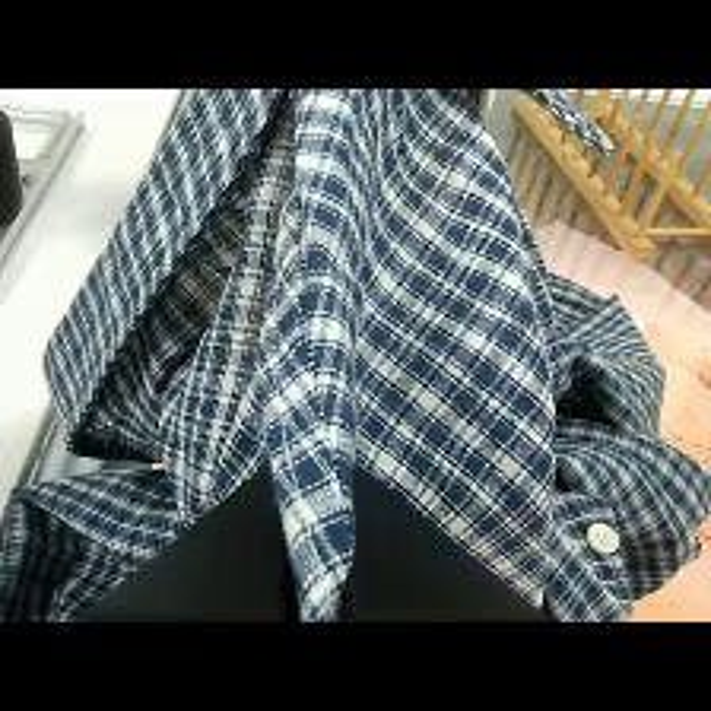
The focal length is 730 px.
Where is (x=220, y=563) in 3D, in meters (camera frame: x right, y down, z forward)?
(-0.013, 0.025, 0.106)

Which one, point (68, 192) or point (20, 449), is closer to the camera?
point (20, 449)

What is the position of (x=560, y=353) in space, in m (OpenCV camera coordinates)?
(0.140, -0.022, 0.406)

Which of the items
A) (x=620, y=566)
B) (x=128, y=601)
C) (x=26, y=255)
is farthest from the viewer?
(x=26, y=255)

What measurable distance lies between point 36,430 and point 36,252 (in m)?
0.203

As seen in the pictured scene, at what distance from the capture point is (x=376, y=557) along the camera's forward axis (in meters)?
0.108

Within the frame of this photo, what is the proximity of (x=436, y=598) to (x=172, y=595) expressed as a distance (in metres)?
0.036

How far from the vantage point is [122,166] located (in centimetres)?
71.4

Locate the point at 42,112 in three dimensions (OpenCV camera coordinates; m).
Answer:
(-0.280, -0.297, 0.770)

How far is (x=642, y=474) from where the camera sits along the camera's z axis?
37.3cm

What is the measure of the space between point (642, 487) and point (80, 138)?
63.0 centimetres

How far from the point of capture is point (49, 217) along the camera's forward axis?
25.00 inches

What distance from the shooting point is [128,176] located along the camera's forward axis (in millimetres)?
701

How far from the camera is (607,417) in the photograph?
40.7cm

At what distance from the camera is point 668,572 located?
1.244ft

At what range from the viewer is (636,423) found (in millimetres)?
405

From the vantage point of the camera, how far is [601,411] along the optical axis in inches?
16.07

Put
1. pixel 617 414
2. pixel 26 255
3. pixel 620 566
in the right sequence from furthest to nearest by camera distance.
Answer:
1. pixel 26 255
2. pixel 617 414
3. pixel 620 566

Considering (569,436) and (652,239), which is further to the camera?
(652,239)

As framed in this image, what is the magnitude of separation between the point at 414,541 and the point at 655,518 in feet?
1.006

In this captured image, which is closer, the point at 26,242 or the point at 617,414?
the point at 617,414

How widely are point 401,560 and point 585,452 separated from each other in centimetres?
28.9

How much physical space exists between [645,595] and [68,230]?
517mm
